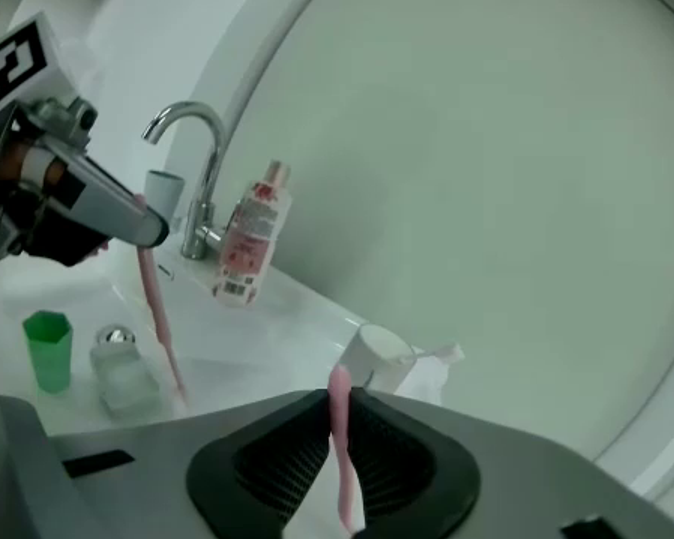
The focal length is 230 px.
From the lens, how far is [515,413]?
40.5 cm

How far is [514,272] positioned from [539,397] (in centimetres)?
32.7

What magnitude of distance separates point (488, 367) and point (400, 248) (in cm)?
33.2

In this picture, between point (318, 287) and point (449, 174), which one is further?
point (318, 287)

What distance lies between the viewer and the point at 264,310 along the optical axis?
1.169ft

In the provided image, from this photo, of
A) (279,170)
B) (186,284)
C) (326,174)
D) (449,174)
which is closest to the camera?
(279,170)

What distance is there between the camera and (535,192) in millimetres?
358

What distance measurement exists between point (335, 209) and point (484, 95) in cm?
41.1

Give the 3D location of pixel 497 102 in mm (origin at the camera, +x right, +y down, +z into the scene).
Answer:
(333, -352, 354)

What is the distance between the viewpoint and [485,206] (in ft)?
1.29

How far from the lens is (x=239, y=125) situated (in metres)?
0.55

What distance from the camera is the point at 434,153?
41.2cm

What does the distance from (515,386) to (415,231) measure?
0.43 meters

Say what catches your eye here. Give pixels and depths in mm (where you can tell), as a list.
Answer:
- green cup (47, 352)
- small glass jar (120, 368)
- toothbrush (161, 320): 146 mm

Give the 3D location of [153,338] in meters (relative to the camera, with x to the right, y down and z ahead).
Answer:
(-0.326, 0.120, 0.331)

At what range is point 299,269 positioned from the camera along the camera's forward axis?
1.735ft

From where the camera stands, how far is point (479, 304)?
16.44 inches

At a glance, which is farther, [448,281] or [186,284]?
[448,281]
